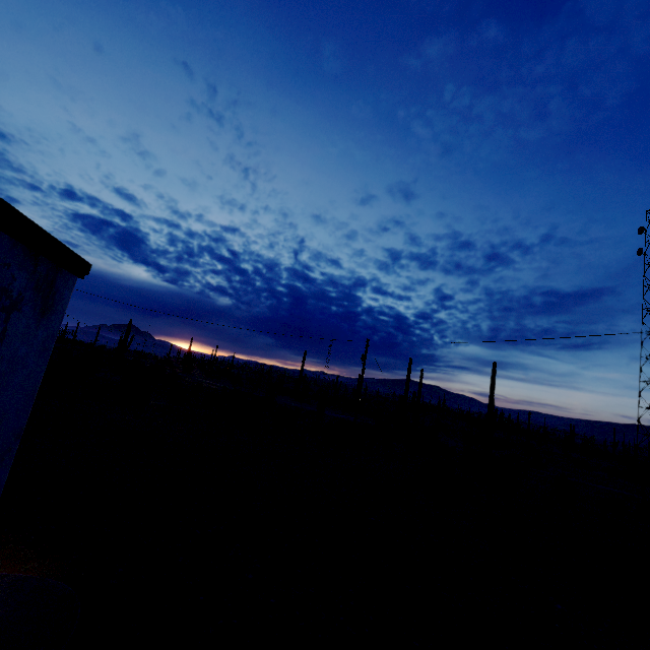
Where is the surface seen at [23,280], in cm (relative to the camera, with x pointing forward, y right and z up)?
(384, -356, 52)

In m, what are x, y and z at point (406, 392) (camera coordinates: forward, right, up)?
(35.50, 8.93, -7.38)

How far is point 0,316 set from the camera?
362cm

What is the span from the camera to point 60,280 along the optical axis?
4.54 meters

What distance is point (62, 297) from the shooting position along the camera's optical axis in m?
4.68

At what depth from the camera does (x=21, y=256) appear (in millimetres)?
3721

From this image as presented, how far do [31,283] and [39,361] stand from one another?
1172 millimetres

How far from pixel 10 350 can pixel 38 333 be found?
47 centimetres

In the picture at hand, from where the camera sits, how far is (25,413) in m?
4.47

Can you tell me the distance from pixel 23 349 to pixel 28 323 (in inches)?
13.6

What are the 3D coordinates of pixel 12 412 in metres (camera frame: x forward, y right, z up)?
(4.20, -4.04, -1.14)

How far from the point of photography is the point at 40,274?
4098mm

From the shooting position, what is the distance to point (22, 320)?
3.98 metres

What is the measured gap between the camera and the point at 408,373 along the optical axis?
36.0 m

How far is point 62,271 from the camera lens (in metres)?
4.54
